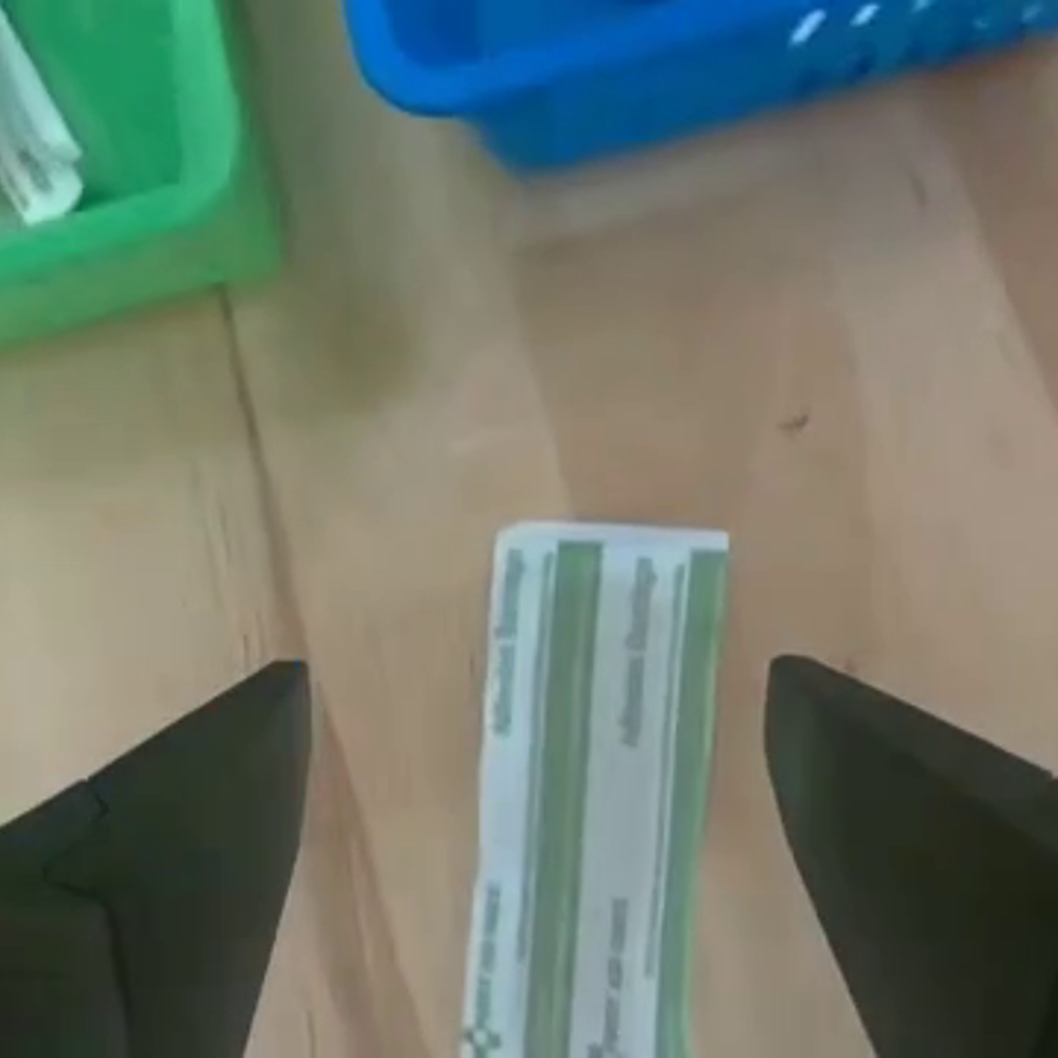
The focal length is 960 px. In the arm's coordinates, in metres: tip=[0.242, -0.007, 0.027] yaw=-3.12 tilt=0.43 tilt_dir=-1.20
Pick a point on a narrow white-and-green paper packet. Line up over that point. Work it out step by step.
Narrow white-and-green paper packet: at (601, 771)
Going straight down, the gripper lands at: (570, 666)
Gap right in the picture ≈ 0.005 m
Gap up in the picture ≈ -0.017 m
Picture right, in the arm's axes = (cos(yaw), sin(yaw)) = (cos(-3.12), sin(-3.12)) = (-1.000, -0.022)
Picture up, in the arm's axes = (-sin(yaw), cos(yaw)) = (0.022, -1.000)
Move = gap right × picture right + gap up × picture up = 0.005 × (-1.000, -0.022) + (-0.017) × (0.022, -1.000) = (-0.005, 0.017) m
Target = tip + move = (0.242, -0.007) + (-0.005, 0.017) = (0.237, 0.010) m
Length of the move = √((-0.005)² + 0.017²) = 0.018 m
Lined up to begin with (within 0.02 m)? 0.018 < 0.02, so yes
